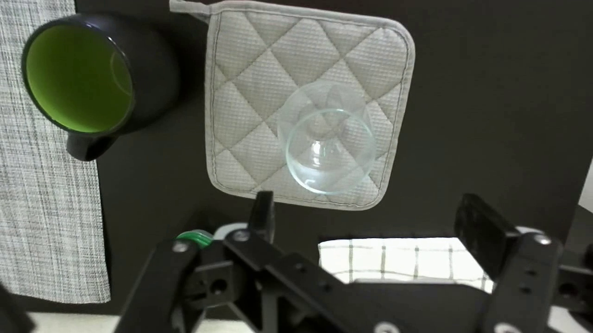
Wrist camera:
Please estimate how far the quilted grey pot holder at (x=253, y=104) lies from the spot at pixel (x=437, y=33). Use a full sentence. The segment joining the quilted grey pot holder at (x=253, y=104) and the spot at pixel (x=437, y=33) has a length of 198 millimetres.
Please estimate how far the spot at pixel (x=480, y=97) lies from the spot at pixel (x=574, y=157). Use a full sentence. The segment joining the spot at pixel (x=480, y=97) and the spot at pixel (x=574, y=157) has a length of 131 millimetres.
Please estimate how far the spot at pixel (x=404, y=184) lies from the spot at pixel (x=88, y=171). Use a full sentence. The segment joining the spot at pixel (x=404, y=184) and the spot at pixel (x=88, y=171) has a length of 374 millimetres.
